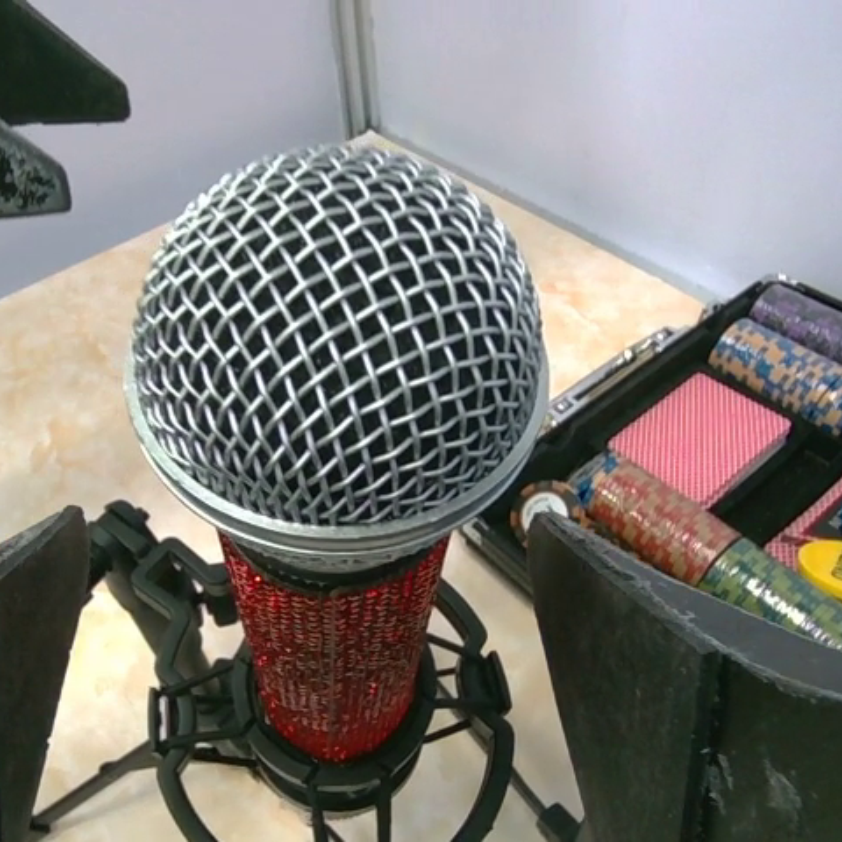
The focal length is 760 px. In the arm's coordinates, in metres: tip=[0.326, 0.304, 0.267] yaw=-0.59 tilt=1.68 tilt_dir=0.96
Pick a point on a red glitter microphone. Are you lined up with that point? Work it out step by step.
Red glitter microphone: at (335, 367)
Spot straight below the gripper: below the picture
Gap right in the picture ≈ 0.010 m
Gap up in the picture ≈ -0.032 m (measured in the arm's xy plane; from this camera angle, the point appears above the landing spot)
Picture right, in the arm's axes = (cos(yaw), sin(yaw)) = (cos(-0.59), sin(-0.59)) = (0.831, -0.556)
Picture up, in the arm's axes = (-sin(yaw), cos(yaw)) = (0.556, 0.831)
Move = gap right · picture right + gap up · picture up = 0.010 · (0.831, -0.556) + (-0.032) · (0.556, 0.831) = (-0.009, -0.032) m
Goal = tip + move = (0.326, 0.304) + (-0.009, -0.032) = (0.317, 0.272) m
Distance to move = √((-0.009)² + (-0.032)²) = 0.033 m
Lined up (within 0.02 m)? 0.033 ≥ 0.02, so no
